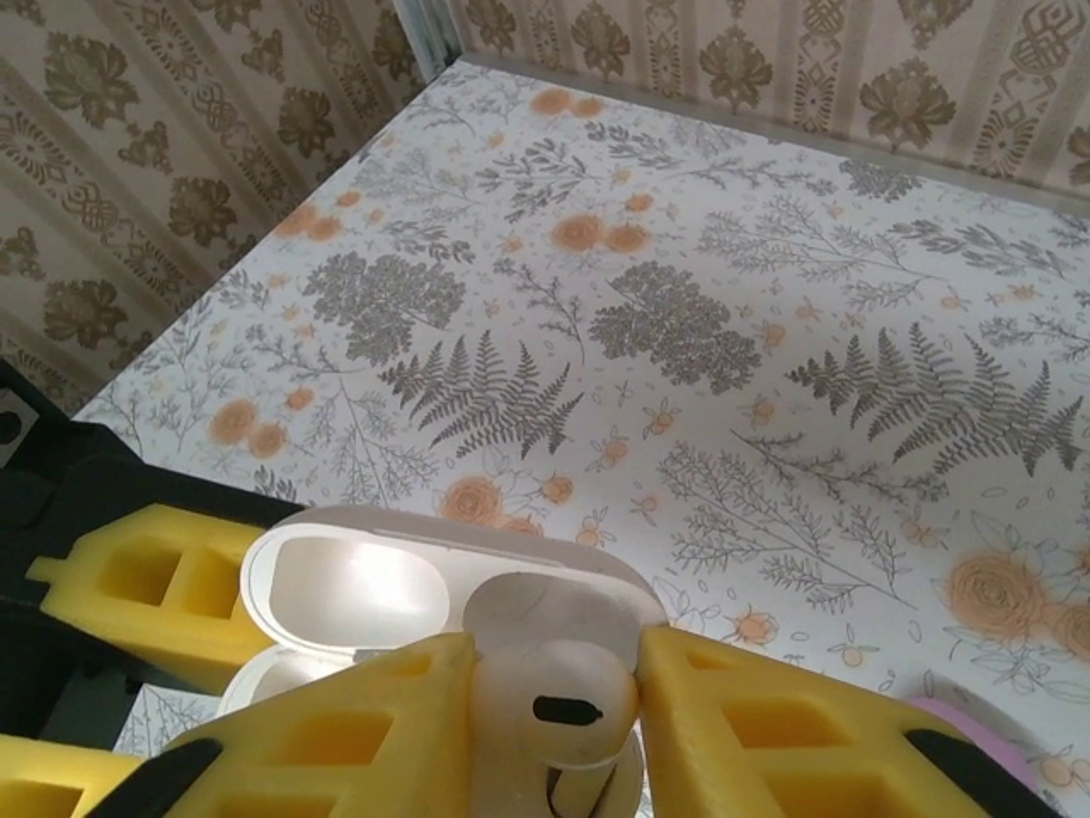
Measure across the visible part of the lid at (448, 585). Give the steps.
Actual size ≈ 5.6 cm
Edge pixels: (241, 581), (651, 590)
Size in the image = √((651 − 241)² + (590 − 581)²) = 410 px
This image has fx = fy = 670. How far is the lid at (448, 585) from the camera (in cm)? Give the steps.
Depth = focal length × actual size ÷ size in the image = 670 × 5.6 ÷ 410 = 9.2 cm
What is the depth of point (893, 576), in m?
0.35
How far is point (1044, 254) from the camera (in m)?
0.42
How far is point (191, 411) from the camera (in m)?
0.53
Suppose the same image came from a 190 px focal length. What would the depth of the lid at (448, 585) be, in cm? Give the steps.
Depth = focal length × actual size ÷ size in the image = 190 × 5.6 ÷ 410 = 2.6 cm
